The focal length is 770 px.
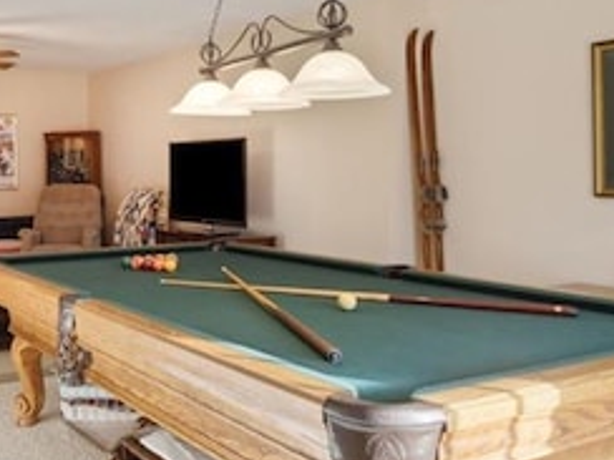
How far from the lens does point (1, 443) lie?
10.5 ft

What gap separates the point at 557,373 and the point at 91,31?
5111mm

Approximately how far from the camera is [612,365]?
1.78 meters

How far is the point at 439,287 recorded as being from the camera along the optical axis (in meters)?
2.86

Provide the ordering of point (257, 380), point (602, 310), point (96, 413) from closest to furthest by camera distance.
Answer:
point (257, 380)
point (602, 310)
point (96, 413)

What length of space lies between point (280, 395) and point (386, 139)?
3.72 meters

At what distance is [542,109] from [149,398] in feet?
10.8

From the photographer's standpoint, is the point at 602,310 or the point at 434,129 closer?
the point at 602,310

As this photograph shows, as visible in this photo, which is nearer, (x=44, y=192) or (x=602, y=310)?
(x=602, y=310)

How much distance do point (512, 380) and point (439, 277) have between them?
1324 millimetres

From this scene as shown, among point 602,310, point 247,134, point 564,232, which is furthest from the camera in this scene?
point 247,134

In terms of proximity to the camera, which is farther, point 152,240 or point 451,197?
point 152,240

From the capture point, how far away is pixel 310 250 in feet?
18.6

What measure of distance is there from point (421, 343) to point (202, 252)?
202 cm

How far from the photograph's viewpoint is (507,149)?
4.85 m

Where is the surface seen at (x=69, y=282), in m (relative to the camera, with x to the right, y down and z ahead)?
(-0.94, 0.21, 2.94)

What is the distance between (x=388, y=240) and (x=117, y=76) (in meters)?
4.14

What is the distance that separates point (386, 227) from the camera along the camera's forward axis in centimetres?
511

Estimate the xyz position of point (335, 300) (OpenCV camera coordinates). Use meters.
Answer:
(0.08, 0.22, 2.56)

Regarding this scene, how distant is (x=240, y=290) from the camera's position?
9.06ft

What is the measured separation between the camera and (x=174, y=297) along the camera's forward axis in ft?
8.53

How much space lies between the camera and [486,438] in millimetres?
1519

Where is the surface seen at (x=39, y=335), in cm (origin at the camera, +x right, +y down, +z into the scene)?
(-104, 41, 289)
